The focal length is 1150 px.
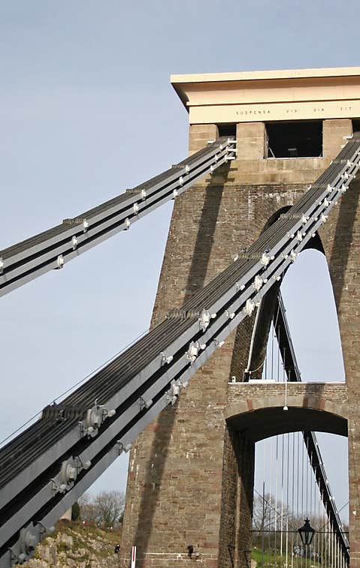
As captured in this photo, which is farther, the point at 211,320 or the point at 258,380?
the point at 258,380

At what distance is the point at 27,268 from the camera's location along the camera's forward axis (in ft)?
59.4

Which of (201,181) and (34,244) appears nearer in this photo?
(34,244)

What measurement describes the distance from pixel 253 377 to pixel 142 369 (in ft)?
74.1

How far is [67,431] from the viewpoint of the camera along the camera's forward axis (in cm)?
1252

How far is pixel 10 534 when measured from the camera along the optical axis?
10796mm

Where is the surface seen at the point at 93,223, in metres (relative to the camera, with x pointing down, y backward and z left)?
(-1.17, -22.43, 1.69)

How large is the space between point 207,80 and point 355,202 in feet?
20.5

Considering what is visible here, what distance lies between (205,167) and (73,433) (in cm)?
2125

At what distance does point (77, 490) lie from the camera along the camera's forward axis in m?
12.4

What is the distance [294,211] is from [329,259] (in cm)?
603

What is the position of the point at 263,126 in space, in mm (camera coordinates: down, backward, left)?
(-5002, -36407, -2646)

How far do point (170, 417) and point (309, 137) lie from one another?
1220 centimetres

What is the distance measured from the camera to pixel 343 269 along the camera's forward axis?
3404cm

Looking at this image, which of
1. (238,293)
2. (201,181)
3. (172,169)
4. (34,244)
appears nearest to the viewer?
(34,244)

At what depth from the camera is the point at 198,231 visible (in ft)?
116

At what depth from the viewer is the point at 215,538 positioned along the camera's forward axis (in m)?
31.2

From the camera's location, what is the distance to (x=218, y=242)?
35.1m

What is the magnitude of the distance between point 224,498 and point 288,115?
12.4m

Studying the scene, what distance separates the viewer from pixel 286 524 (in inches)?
1605

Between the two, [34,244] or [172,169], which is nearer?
[34,244]

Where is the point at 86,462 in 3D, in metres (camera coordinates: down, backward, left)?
(2.00, -12.83, 1.05)

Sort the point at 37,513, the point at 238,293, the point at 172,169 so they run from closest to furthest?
the point at 37,513 < the point at 238,293 < the point at 172,169
